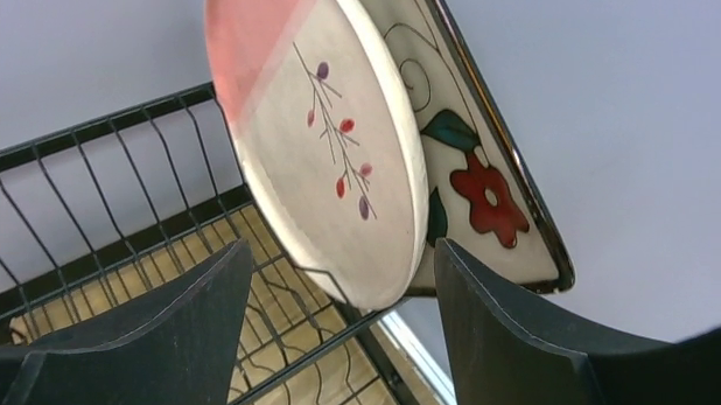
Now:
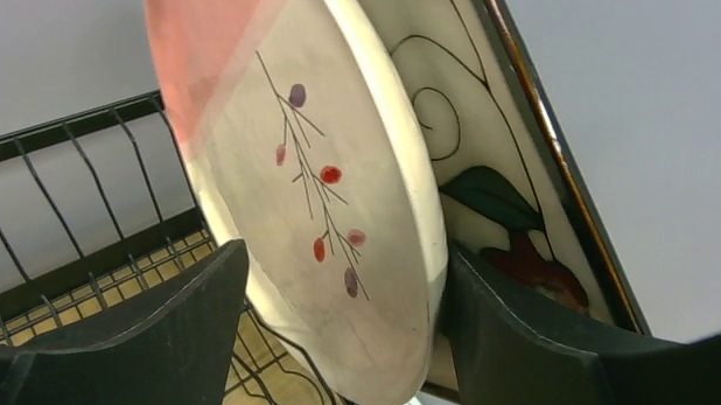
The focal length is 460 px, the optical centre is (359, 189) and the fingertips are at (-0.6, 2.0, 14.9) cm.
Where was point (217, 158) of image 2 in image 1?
[260, 130]
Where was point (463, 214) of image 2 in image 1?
[437, 148]
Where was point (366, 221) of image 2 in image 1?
[373, 155]
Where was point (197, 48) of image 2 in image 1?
[247, 43]
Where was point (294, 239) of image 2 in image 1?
[321, 184]
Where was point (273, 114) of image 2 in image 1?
[305, 87]
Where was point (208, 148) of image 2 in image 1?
[252, 124]
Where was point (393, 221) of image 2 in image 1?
[390, 153]
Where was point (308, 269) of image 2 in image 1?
[332, 205]
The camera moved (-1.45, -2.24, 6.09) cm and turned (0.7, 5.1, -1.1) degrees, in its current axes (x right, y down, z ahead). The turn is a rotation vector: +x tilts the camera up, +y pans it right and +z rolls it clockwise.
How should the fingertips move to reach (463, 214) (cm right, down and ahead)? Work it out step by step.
In image 1: (437, 148)
Lens distortion: small
Corrected for the turn = (437, 148) rotated by (-0.7, -5.1, 1.1) degrees = (396, 155)
Disparity in x = 396 - 463 = -67 px
Pixels from centre = 396 - 359 = 37 px
Depth = (focal length × move right - pixels from centre × move ahead) / disparity = (460 × (-1.45) - 37 × 6.09) / (-67) = (-667 - 225.33) / (-67) = -892.33 / (-67) = 13.3 cm
Right of the camera = (x - centre x) × depth / focal length = (463 - 359) × 13.3 / 460 = 3.0 cm
Down from the camera = (y - centre y) × depth / focal length = (214 - 189) × 13.3 / 460 = 0.7 cm
From the fingertips = (right, down, depth) - fingertips = (3.0, 0.7, 13.3) - (-0.6, 2.0, 14.9) = (3.6, -1.3, -1.6) cm
Would closing now pinch that exact spot? no
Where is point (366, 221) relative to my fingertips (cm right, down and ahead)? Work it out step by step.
In image 1: (373, 155)
Lens distortion: small
Corrected for the turn = (373, 155) rotated by (-0.7, -5.1, 1.1) degrees = (333, 160)
Disparity in y = 160 - 221 = -61 px
Pixels from centre = 160 - 189 = -29 px
Depth = (focal length × move down - pixels from centre × move ahead) / disparity = (460 × (-2.24) - (-29) × 6.09) / (-61) = (-1030.4 - (-176.61)) / (-61) = -853.79 / (-61) = 14.0 cm
Right of the camera = (x - centre x) × depth / focal length = (366 - 359) × 14.0 / 460 = 0.2 cm
Down from the camera = (y - centre y) × depth / focal length = (221 - 189) × 14.0 / 460 = 1.0 cm
From the fingertips = (right, down, depth) - fingertips = (0.2, 1.0, 14.0) - (-0.6, 2.0, 14.9) = (0.8, -1.0, -0.9) cm
Would closing now pinch that exact spot? maybe
